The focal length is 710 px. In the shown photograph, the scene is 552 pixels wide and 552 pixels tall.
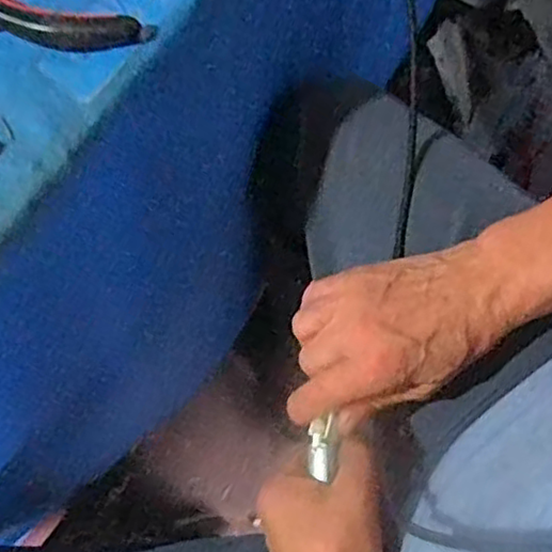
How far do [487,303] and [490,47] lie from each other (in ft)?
2.28

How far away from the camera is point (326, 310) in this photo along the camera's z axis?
410 mm

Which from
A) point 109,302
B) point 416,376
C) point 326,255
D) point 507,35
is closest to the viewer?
point 416,376

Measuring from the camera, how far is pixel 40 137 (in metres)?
0.41

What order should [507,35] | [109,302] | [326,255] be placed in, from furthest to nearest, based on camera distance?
[507,35]
[109,302]
[326,255]

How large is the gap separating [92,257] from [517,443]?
386 millimetres

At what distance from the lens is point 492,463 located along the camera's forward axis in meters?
0.33

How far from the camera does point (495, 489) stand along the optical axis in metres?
0.32

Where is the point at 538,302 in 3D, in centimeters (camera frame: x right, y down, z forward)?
(14.1, 1.5, 37.8)

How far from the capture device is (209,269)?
666 millimetres

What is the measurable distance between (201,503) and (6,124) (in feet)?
2.21

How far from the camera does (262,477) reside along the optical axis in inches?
38.41

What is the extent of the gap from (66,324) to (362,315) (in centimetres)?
30.1

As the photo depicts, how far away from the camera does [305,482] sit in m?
0.39

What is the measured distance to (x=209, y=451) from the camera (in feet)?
3.26

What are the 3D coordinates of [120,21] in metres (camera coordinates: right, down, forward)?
(-0.085, -0.138, 0.418)

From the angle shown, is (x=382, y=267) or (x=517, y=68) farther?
(x=517, y=68)

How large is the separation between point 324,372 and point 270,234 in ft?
0.96

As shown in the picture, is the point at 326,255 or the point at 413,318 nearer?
the point at 413,318

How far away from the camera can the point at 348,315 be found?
1.293 ft

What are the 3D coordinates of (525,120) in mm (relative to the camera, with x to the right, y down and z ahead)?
(346, -212, 1002)

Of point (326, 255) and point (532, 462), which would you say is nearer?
point (532, 462)

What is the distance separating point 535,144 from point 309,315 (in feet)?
2.33
